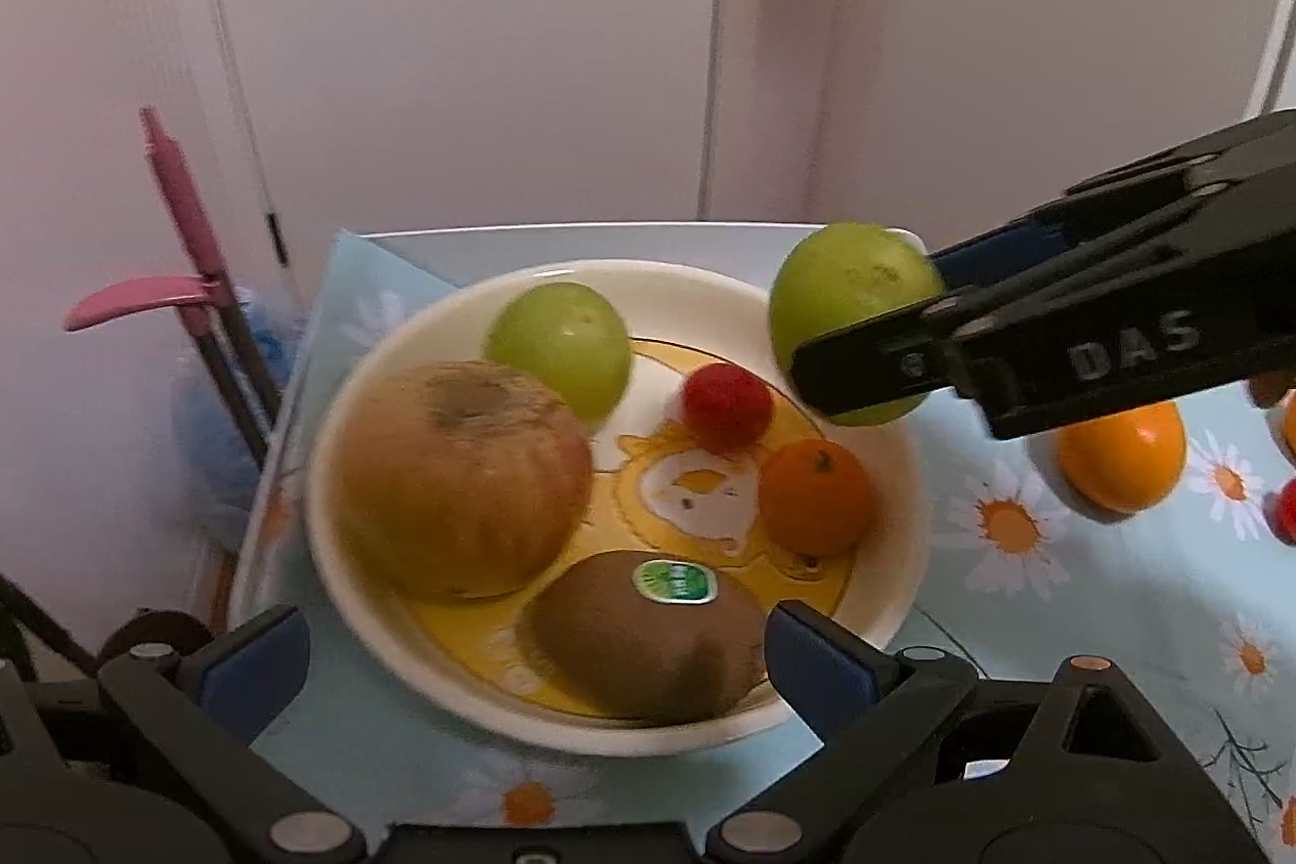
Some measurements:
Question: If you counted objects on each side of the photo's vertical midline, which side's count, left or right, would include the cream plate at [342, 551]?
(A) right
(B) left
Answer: B

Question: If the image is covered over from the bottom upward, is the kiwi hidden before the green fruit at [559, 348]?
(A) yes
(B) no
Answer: A

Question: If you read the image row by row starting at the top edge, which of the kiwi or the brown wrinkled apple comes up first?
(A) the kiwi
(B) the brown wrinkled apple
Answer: B

